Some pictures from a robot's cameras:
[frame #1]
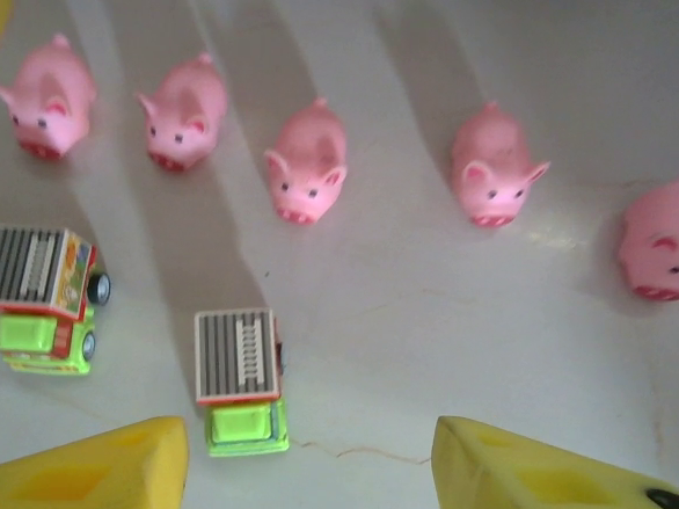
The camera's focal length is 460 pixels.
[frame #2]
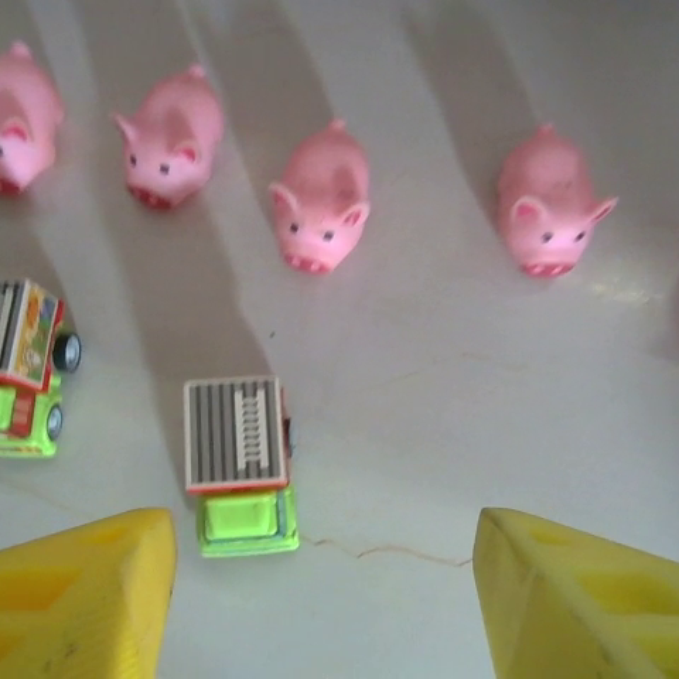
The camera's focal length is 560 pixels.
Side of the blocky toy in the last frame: left.
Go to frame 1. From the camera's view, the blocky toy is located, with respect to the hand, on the left.
